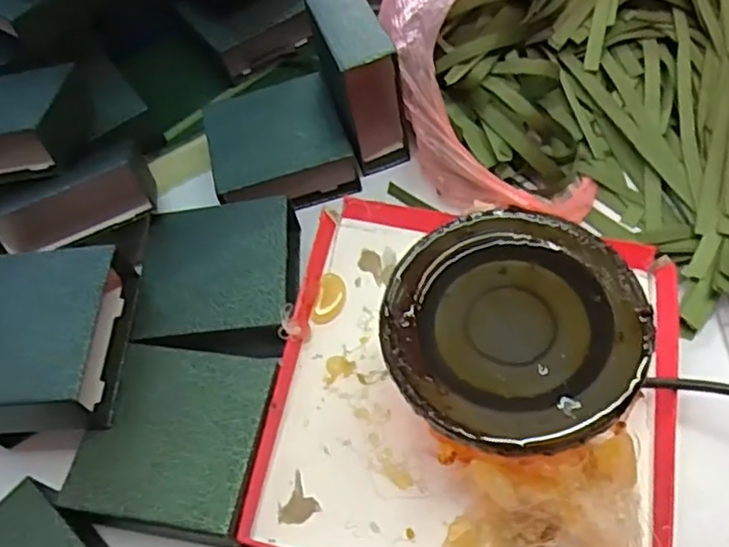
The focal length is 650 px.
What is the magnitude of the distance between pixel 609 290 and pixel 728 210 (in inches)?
5.66

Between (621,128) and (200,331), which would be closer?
(200,331)

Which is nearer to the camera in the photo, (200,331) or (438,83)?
(200,331)

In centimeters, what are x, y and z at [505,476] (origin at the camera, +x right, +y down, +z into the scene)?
(5.9, 8.5, 27.2)

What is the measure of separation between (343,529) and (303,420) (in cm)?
5.9

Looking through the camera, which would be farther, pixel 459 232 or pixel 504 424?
pixel 459 232

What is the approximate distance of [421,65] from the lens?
41.9cm

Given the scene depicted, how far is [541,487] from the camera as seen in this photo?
0.887ft

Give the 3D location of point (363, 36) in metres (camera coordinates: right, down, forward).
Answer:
(-0.001, -0.142, 0.389)

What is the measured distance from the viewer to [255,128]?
438 millimetres

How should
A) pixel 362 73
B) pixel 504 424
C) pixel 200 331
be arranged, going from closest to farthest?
1. pixel 504 424
2. pixel 200 331
3. pixel 362 73

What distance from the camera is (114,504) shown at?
313 mm

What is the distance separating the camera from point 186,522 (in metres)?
0.303

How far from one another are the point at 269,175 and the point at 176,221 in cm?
6.6

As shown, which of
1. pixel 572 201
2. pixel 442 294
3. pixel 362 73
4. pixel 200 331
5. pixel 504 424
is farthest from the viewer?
pixel 362 73

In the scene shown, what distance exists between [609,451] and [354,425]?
0.421 ft

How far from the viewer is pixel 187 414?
332mm

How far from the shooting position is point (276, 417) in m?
0.338

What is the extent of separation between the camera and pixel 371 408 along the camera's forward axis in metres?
0.351

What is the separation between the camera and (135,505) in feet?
1.020

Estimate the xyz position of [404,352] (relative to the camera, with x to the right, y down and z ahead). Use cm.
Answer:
(1.8, 3.5, 28.6)

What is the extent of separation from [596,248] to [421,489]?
0.147 meters

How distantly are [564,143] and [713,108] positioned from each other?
99 mm
